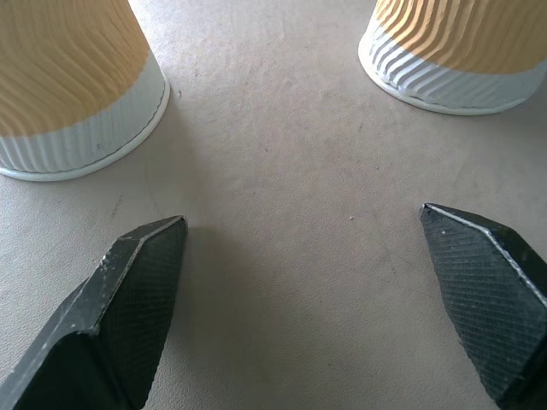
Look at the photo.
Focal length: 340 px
Which is nearer to us in this shot, the surface at (21,186) or the surface at (429,395)? The surface at (429,395).
Depth estimate for the surface at (509,260), please. ~63 millimeters.
Quick one: depth of the surface at (29,198)? ~109 millimeters.
How far back from the lens is the surface at (371,134)? ~122 millimeters.
How far away does the surface at (20,52) sit from the point where this was shot? ~81 millimeters.
Not the pixel distance, the real one: how far is the surface at (20,52) from the surface at (429,395)? ~132 millimeters.
